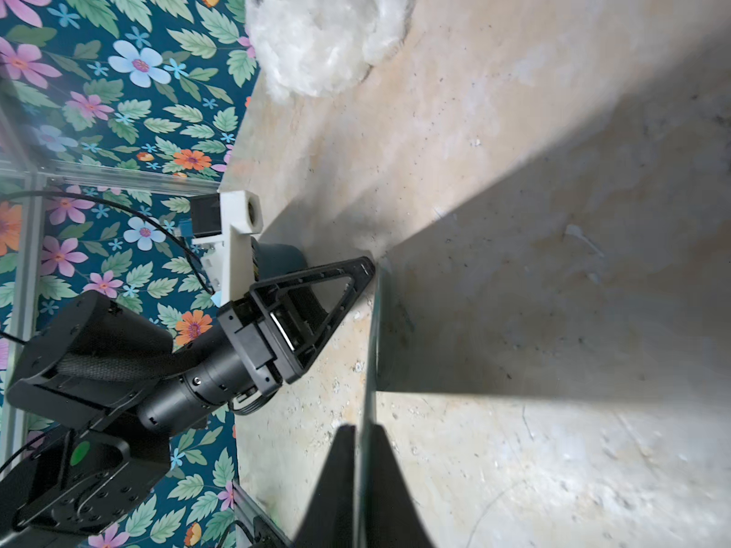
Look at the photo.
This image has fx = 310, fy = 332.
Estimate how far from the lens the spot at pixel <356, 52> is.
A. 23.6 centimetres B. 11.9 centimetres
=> A.
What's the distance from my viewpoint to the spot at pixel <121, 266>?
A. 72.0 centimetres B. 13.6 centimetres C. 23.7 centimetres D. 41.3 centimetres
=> A.
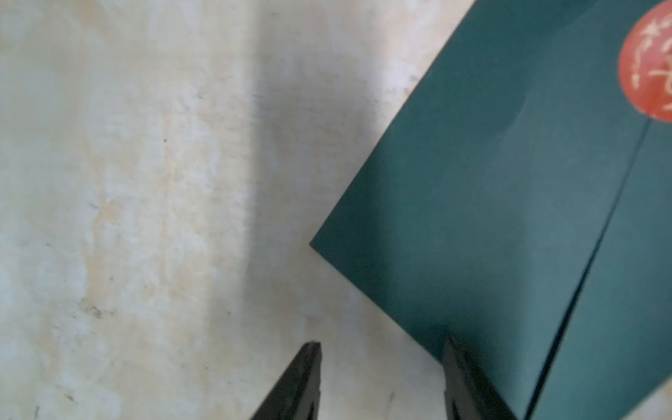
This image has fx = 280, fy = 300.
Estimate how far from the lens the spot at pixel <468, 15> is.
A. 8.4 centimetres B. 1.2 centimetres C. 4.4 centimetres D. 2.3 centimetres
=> A.
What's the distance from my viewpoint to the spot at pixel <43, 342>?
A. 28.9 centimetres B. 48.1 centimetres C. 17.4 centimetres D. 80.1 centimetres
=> C.
